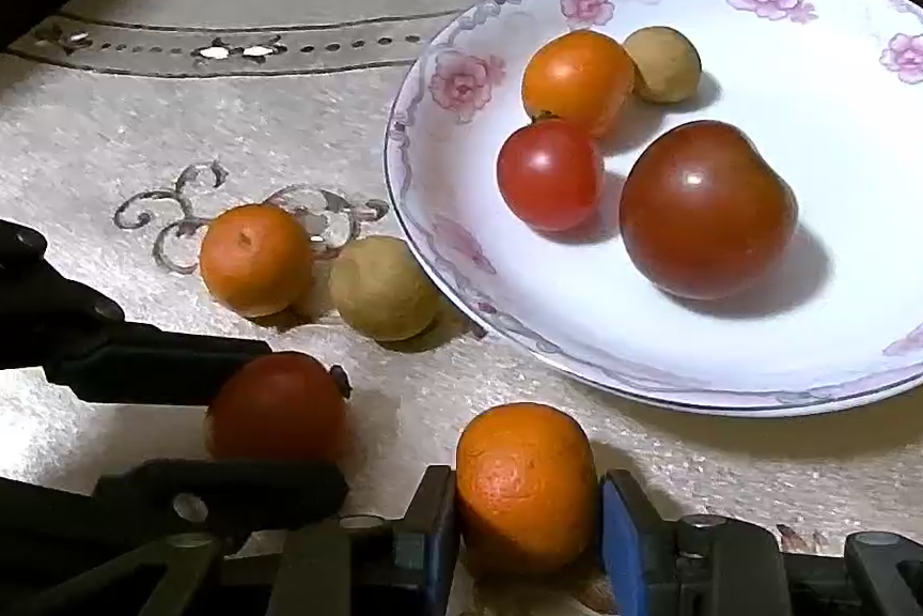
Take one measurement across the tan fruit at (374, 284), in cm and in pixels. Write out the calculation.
Physical size ≈ 2.9 cm
Endpoints: (346, 244), (413, 339)
Size in pixels = √((413 - 346)² + (339 - 244)²) = 116 px
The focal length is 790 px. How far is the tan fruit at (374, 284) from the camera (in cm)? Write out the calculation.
Distance = focal length × physical size / size in pixels = 790 × 2.9 / 116 = 19.8 cm
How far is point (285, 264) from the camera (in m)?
0.198
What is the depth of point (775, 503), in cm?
16.7
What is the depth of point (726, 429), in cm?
17.9
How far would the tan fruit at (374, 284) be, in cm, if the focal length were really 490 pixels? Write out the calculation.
Distance = focal length × physical size / size in pixels = 490 × 2.9 / 116 = 12.2 cm
